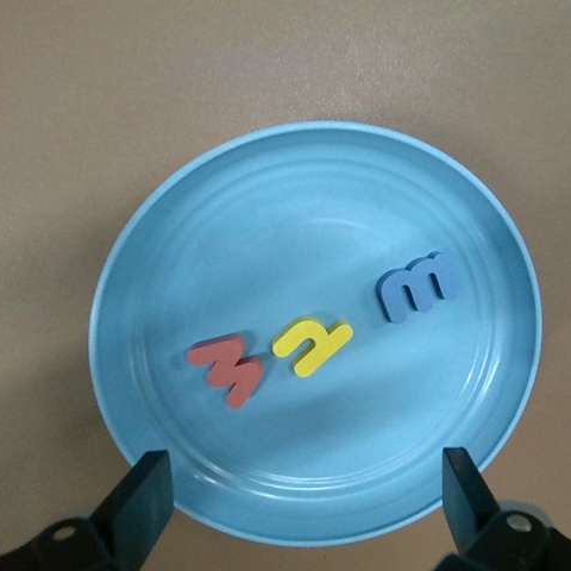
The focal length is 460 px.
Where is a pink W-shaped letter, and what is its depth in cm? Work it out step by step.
Position in the image: (233, 371)
Edges: (206, 340), (253, 389)
Apparent size = √((253 - 206)² + (389 - 340)²) = 68 px
Physical size ≈ 3.2 cm
Distance = focal length × physical size / apparent size = 460 × 3.2 / 68 = 21.6 cm
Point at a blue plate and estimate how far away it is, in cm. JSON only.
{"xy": [281, 226], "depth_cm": 20.4}
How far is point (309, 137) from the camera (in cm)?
18.1
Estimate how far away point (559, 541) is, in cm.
10.3
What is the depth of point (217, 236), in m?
0.200
